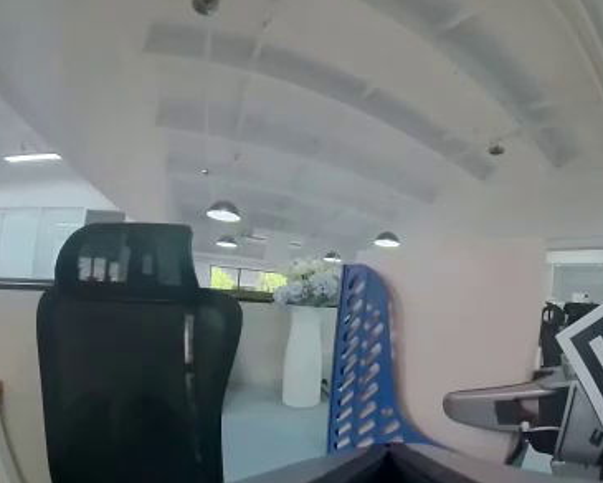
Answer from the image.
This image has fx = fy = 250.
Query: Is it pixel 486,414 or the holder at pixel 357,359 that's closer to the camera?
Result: It's pixel 486,414.
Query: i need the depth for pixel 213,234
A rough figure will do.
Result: Pixel 213,234 sits about 631 centimeters away.
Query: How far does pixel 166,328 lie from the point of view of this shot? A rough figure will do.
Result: 52 centimeters or so.
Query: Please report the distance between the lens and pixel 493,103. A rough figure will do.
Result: Pixel 493,103 sits about 246 centimeters away.
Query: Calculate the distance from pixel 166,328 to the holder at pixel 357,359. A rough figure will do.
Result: It's about 44 centimeters.
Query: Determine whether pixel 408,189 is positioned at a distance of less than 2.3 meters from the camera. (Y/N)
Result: N
